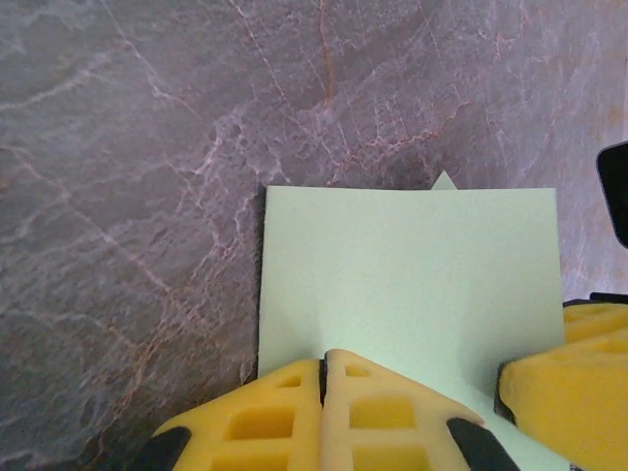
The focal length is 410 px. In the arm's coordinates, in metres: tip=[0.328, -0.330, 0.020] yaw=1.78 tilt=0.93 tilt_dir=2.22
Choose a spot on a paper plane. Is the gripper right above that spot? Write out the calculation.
Paper plane: at (413, 275)
Spot straight below the gripper: (311, 367)
Gap right in the image ≈ 0.027 m
Gap up in the image ≈ 0.020 m
Image right, in the arm's axes = (cos(yaw), sin(yaw)) = (cos(1.78), sin(1.78)) = (-0.208, 0.978)
Image up, in the arm's axes = (-sin(yaw), cos(yaw)) = (-0.978, -0.208)
Move = gap right × image right + gap up × image up = 0.027 × (-0.208, 0.978) + 0.020 × (-0.978, -0.208) = (-0.025, 0.022) m
Goal = tip + move = (0.328, -0.330) + (-0.025, 0.022) = (0.303, -0.308) m
Distance to move = √((-0.025)² + 0.022²) = 0.033 m
Lined up (within 0.02 m)? 0.033 ≥ 0.02, so no
